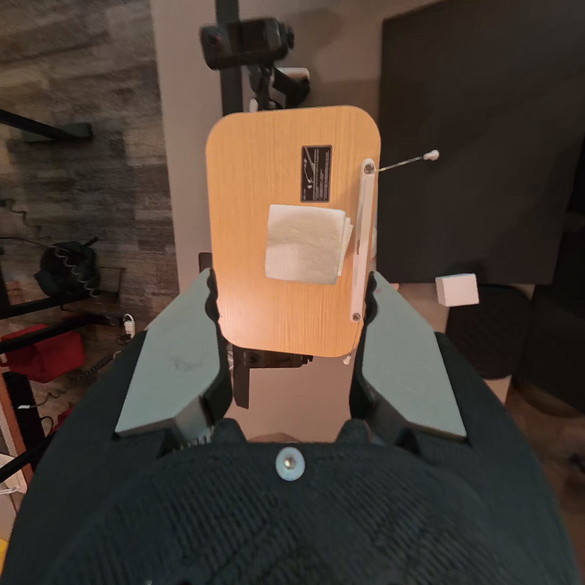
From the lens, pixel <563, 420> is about 1.183 m away.
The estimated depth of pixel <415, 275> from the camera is 0.479 m.
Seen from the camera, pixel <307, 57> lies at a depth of 0.452 m.
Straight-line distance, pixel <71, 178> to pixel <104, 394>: 2.215 m.
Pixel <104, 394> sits 0.067 m from the camera.
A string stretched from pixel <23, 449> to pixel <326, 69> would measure 1.980 m.
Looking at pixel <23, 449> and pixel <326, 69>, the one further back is pixel <23, 449>.
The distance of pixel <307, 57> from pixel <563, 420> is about 1.807 m.
